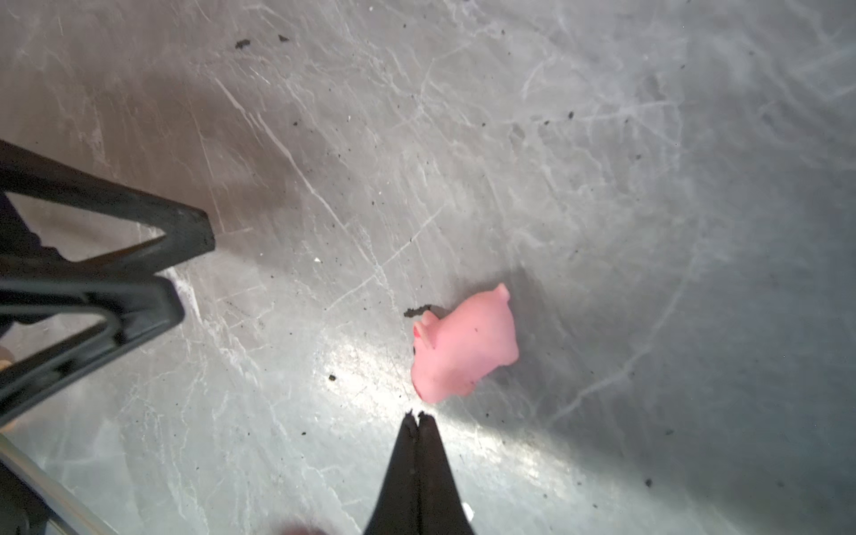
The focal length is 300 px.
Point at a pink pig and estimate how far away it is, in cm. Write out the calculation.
Location: (462, 344)
Edges: (412, 366), (514, 327)
Apparent span = √((514 - 412)² + (366 - 327)²) = 109 px
True span ≈ 4.0 cm
Depth = focal length × true span / apparent span = 300 × 4.0 / 109 = 11.0 cm
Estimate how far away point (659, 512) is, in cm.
11.1
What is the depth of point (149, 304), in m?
0.081
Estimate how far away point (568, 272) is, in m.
0.123
